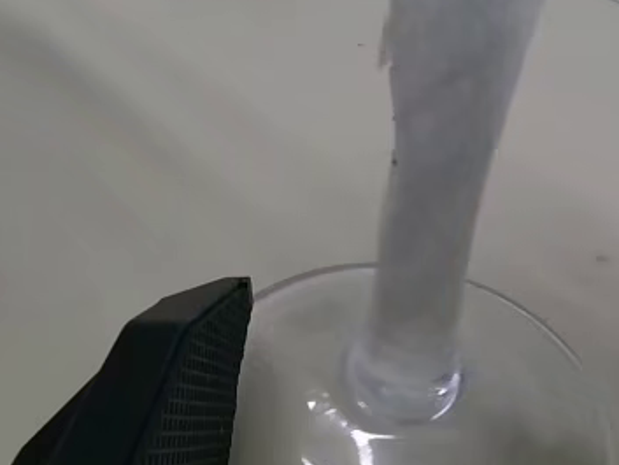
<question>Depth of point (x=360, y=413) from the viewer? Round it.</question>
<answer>~11cm</answer>
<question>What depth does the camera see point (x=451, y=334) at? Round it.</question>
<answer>~11cm</answer>
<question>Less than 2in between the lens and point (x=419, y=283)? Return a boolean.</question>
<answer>false</answer>
